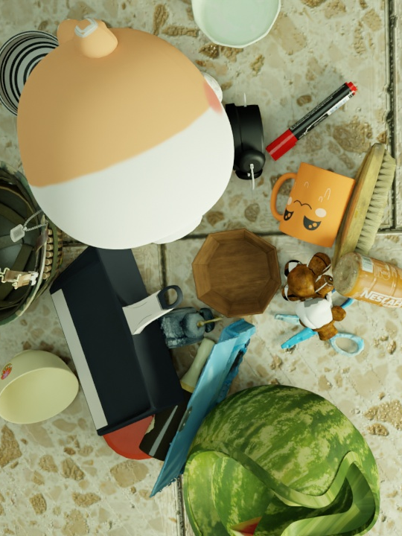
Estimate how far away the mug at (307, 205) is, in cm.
93.3
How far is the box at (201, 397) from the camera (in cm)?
93.8
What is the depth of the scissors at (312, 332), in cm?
98.2
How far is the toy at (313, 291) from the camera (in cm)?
94.5
